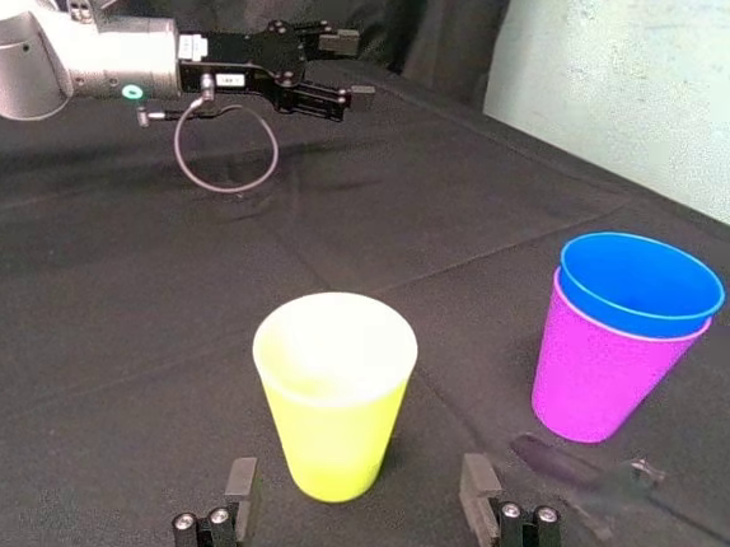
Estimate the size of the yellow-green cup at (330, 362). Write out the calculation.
Actual span ≈ 8.9 cm
Edge pixels: (292, 477), (353, 294)
Span in the image = √((353 − 292)² + (477 − 294)²) = 193 px
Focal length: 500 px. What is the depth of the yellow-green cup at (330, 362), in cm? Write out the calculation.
Distance from the camera = focal length × actual span ÷ span in the image = 500 × 8.9 ÷ 193 = 23.1 cm
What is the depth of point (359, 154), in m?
0.542
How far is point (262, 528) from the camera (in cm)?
22.3
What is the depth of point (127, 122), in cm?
61.6
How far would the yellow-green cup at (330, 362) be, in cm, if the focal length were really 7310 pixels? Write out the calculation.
Distance from the camera = focal length × actual span ÷ span in the image = 7310 × 8.9 ÷ 193 = 337.1 cm
